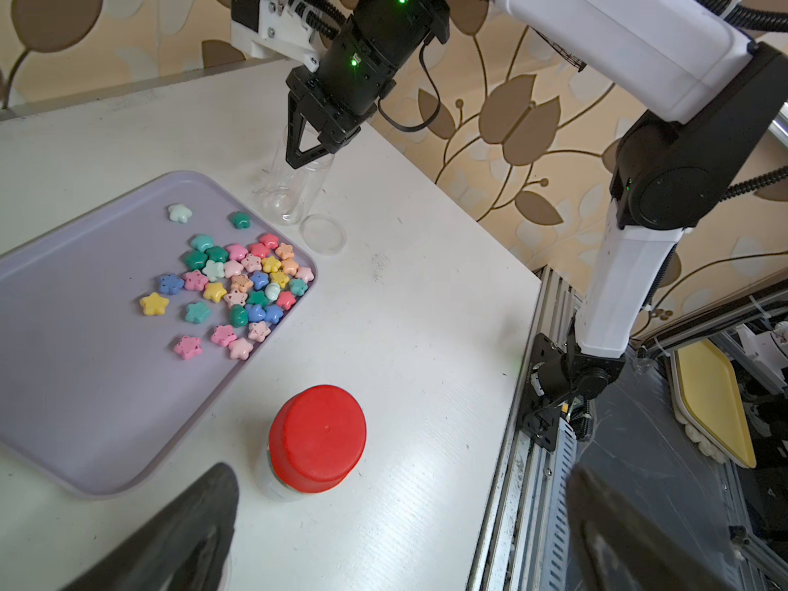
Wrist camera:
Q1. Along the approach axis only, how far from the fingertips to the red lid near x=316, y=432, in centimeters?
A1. 10.9 cm

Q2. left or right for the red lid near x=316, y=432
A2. left

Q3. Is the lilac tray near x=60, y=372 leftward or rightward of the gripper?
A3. left

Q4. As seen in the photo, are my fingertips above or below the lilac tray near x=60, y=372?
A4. below

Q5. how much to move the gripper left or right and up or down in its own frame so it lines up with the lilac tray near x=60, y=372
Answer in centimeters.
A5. left by 29.6 cm / down by 9.7 cm

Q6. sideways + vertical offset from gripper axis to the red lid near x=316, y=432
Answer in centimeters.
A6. left by 6.2 cm / down by 10.3 cm

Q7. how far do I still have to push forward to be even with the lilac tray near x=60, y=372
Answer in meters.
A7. 0.164 m

